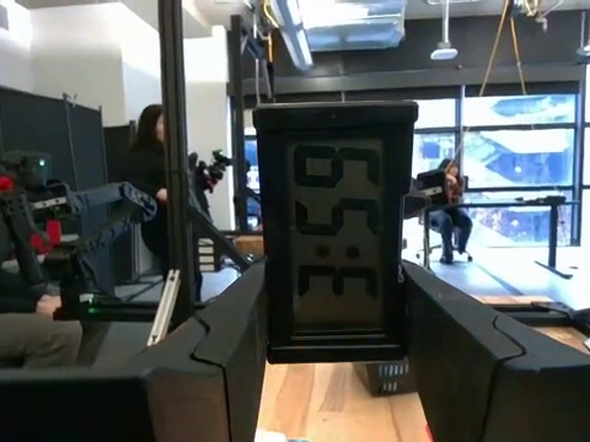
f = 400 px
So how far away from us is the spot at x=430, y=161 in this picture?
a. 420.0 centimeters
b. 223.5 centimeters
a. 420.0 centimeters
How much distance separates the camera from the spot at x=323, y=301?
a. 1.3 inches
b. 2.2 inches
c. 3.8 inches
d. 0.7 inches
c. 3.8 inches
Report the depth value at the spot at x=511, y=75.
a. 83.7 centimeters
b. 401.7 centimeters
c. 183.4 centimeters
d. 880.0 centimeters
b. 401.7 centimeters
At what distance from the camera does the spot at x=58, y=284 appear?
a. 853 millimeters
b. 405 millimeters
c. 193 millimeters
a. 853 millimeters
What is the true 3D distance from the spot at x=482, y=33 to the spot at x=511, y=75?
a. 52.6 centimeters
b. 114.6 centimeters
a. 52.6 centimeters
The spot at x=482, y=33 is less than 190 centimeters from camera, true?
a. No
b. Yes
a. No
